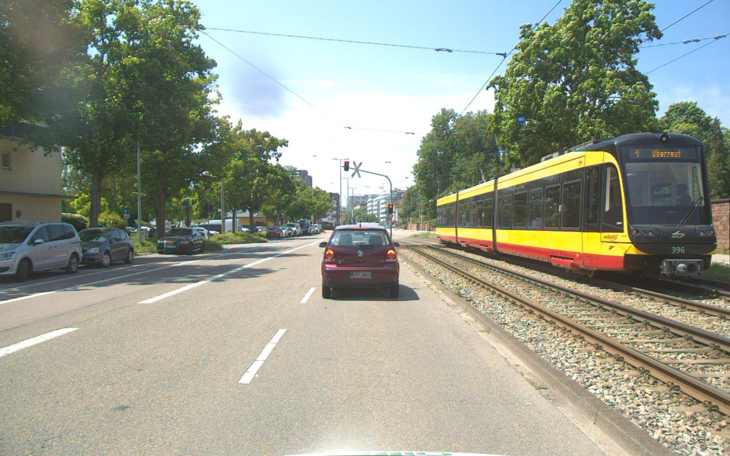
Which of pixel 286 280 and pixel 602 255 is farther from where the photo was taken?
pixel 286 280

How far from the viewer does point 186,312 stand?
10.5 metres

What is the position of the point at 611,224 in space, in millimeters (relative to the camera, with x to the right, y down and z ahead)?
(5691, 10, 14495)

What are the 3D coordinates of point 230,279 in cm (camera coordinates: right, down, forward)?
(-385, 144, 1685)

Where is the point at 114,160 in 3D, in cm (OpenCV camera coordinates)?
(-1233, -293, 2952)

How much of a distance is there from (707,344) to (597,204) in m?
7.45

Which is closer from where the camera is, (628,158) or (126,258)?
(628,158)

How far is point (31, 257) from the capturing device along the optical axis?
59.5 feet

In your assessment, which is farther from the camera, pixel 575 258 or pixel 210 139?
pixel 210 139

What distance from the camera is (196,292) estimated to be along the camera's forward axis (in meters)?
13.5

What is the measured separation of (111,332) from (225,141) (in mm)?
33471

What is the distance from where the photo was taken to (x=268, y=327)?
8914 millimetres

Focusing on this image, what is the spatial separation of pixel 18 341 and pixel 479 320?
6.52 metres

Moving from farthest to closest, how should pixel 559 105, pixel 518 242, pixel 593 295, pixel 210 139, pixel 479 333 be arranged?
pixel 210 139, pixel 559 105, pixel 518 242, pixel 593 295, pixel 479 333

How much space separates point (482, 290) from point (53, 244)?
13.6 m

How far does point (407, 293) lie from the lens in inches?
533

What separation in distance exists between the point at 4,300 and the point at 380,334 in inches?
368

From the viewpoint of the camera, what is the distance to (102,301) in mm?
12164

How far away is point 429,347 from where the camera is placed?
760 centimetres

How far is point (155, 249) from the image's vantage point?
35728mm

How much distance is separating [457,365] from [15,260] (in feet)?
50.9

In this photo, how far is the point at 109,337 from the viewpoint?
8132 millimetres

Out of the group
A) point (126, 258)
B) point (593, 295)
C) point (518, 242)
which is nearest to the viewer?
point (593, 295)
